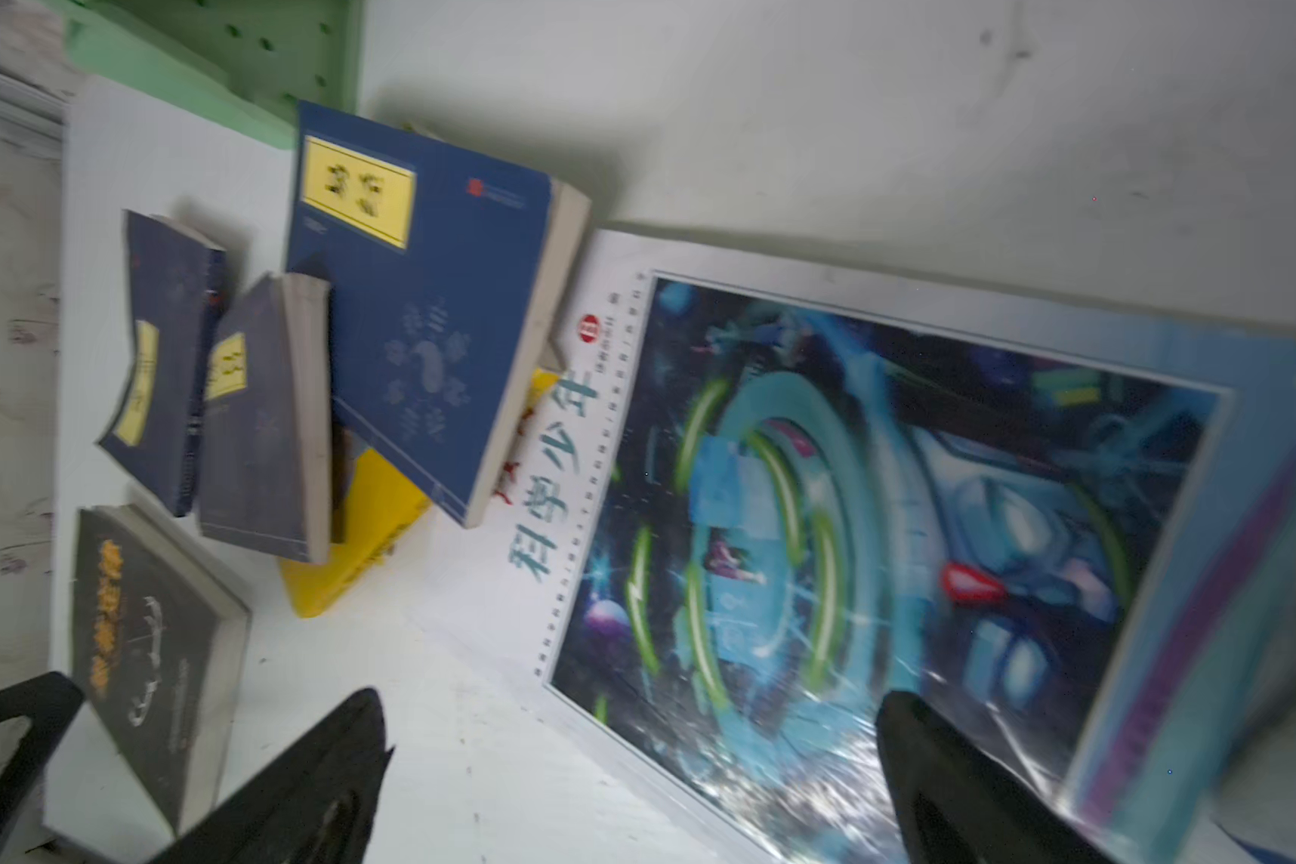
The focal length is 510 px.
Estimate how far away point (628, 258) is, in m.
0.20
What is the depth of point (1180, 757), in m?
0.12
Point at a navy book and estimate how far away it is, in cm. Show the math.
Position in the image: (438, 233)
Edge pixels: (355, 433), (449, 144)
Size in pixels = sqrt((449 - 355)^2 + (433 - 144)^2) = 304 px
Physical size ≈ 13.3 cm
Depth = focal length * physical size / size in pixels = 510 * 13.3 / 304 = 22.3 cm
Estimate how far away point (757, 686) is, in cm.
17.3
